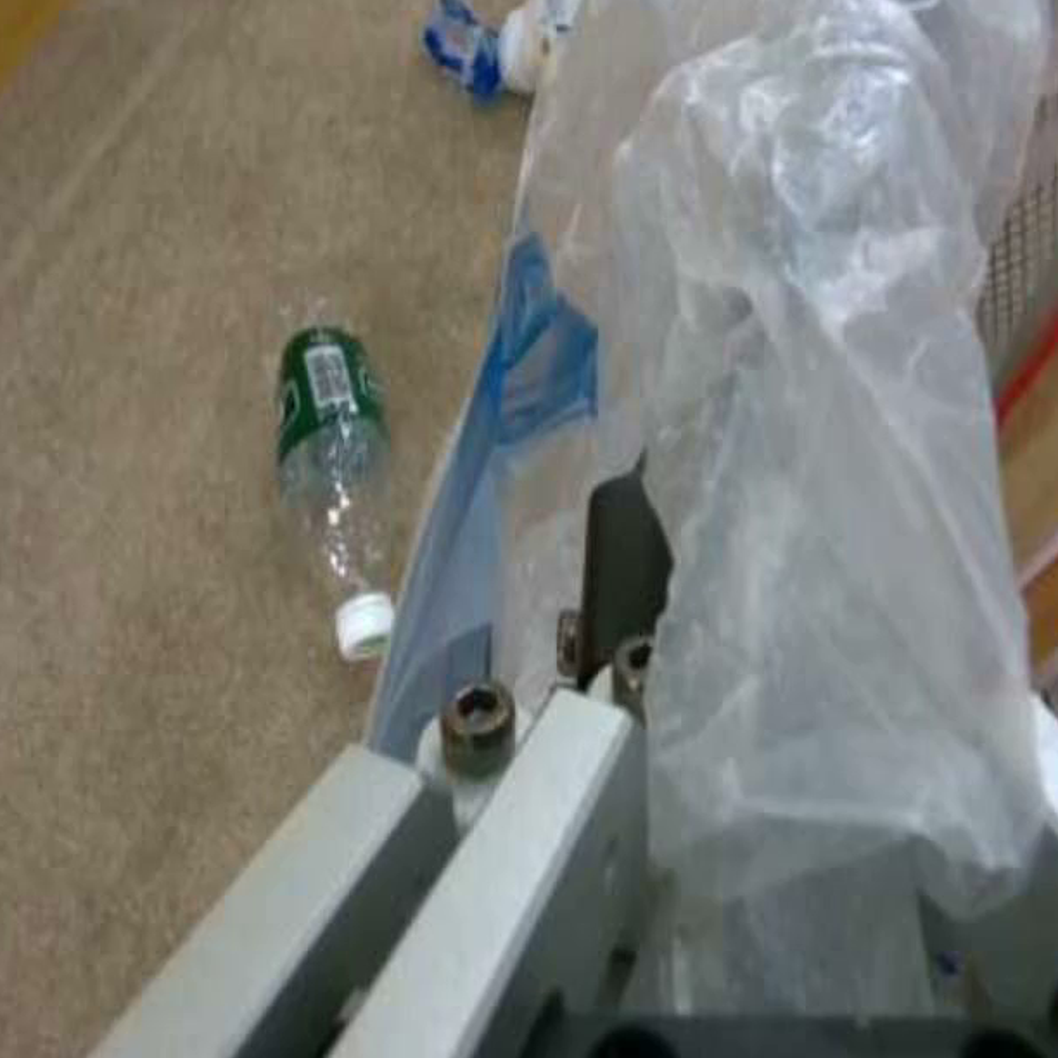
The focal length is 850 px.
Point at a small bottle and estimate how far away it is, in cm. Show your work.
Location: (329, 452)
Endpoints: (283, 495), (387, 493)
Apparent span = sqrt((387 - 283)**2 + (495 - 493)**2) = 104 px
Physical span ~ 5.4 cm
Distance = focal length * physical span / apparent span = 850 * 5.4 / 104 = 44.1 cm
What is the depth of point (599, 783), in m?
0.082
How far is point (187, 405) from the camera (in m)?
0.519
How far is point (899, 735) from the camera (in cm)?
8.0
